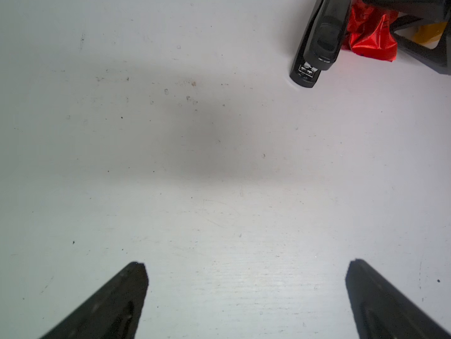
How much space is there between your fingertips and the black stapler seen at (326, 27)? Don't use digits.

twenty centimetres

